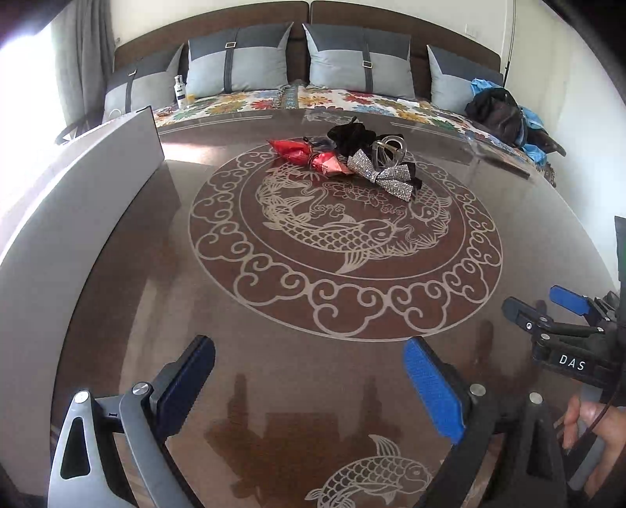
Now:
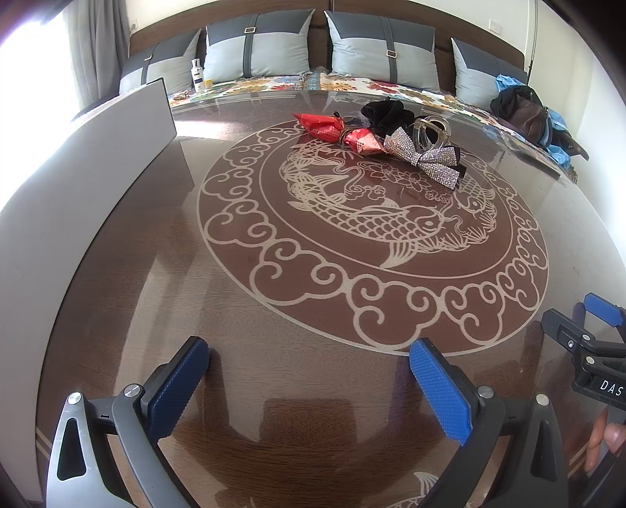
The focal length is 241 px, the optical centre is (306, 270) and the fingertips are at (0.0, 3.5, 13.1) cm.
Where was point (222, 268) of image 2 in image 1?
[211, 278]
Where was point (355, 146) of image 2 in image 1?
[320, 169]
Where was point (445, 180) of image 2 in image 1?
[400, 194]
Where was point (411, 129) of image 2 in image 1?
[370, 149]
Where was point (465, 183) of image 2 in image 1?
[421, 194]
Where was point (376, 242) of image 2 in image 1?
[333, 253]
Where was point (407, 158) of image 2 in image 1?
[366, 176]
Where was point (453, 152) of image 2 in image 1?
[407, 169]
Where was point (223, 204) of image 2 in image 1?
[210, 226]
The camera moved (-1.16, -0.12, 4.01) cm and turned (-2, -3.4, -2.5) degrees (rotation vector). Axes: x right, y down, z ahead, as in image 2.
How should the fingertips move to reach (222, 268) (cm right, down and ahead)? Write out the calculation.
Same point in image 1: (211, 278)
Lens distortion: small
Corrected for the turn = (211, 278) rotated by (2, 3.4, 2.5) degrees = (227, 266)
Disparity in x = 227 - 222 = 5 px, too small to triangulate
Depth by eye: about 14.4 cm
Right of the camera: about -5.3 cm
Down from the camera: about -0.2 cm
From the fingertips = (right, down, depth) - fingertips = (-5.3, -0.2, 14.4) - (0.0, 3.5, 13.1) = (-5.3, -3.7, 1.3) cm
Is that point where the fingertips would close? no
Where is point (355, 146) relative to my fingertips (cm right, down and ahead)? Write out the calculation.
Same point in image 1: (320, 169)
Lens distortion: too large to triangulate
Depth by eye: about 21.3 cm
Right of the camera: about 4.8 cm
Down from the camera: about -12.4 cm
From the fingertips = (right, down, depth) - fingertips = (4.8, -12.4, 21.3) - (0.0, 3.5, 13.1) = (4.8, -15.9, 8.2) cm
Is that point where the fingertips would close? no
